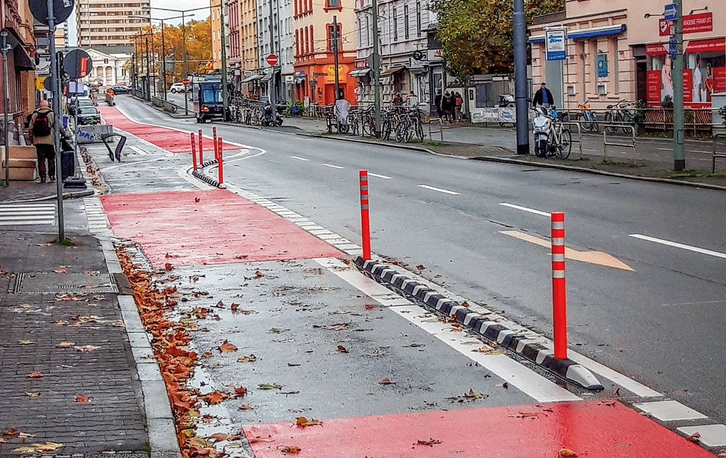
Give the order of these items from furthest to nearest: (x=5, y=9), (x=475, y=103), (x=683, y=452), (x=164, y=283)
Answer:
(x=475, y=103)
(x=5, y=9)
(x=164, y=283)
(x=683, y=452)

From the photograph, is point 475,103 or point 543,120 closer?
point 543,120

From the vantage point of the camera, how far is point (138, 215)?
19.7 m

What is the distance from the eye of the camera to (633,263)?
12.0 meters

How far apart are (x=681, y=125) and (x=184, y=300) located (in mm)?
14120

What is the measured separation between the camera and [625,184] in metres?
21.6

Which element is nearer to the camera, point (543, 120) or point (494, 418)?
point (494, 418)

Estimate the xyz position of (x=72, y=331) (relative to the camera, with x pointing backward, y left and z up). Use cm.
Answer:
(-888, 215, -76)

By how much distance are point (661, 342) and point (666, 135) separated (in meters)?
32.0

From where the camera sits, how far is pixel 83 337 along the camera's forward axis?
866cm

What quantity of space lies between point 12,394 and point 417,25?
69959 mm

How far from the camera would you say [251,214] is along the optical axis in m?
18.9

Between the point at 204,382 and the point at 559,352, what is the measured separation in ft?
7.40

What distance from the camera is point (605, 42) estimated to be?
160 ft

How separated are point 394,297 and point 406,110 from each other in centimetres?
3683

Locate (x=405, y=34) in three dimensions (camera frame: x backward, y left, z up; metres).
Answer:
(-78.00, -2.79, 12.69)

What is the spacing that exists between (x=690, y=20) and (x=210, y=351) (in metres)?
31.9

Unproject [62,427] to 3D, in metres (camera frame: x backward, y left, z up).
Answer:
(-6.13, 1.54, -1.01)

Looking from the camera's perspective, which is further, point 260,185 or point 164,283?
point 260,185

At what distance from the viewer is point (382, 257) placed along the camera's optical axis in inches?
521

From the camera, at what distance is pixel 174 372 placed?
7.88 metres

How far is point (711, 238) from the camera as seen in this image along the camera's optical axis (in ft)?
44.5

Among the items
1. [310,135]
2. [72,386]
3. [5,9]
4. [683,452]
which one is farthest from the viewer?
[310,135]
